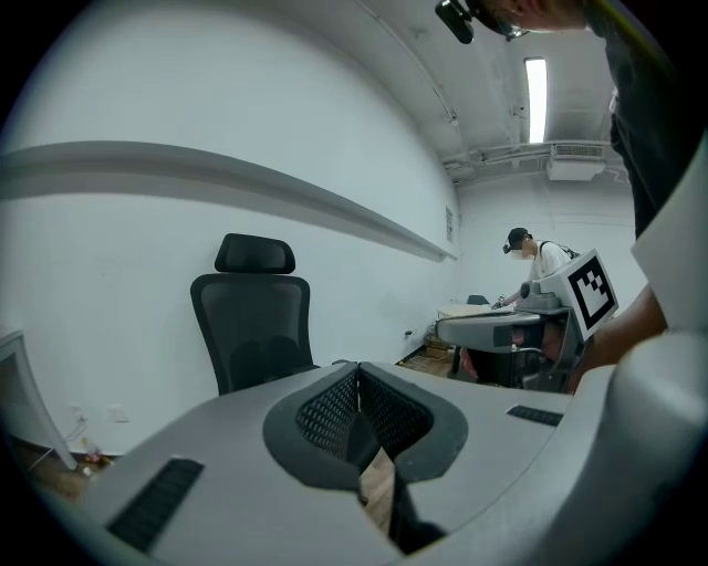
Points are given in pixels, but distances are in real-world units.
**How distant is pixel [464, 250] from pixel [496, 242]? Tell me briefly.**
They're about 58.5 cm apart.

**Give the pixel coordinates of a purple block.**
This photo doesn't show any purple block.

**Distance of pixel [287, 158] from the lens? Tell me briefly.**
I'd estimate 61.4 cm.

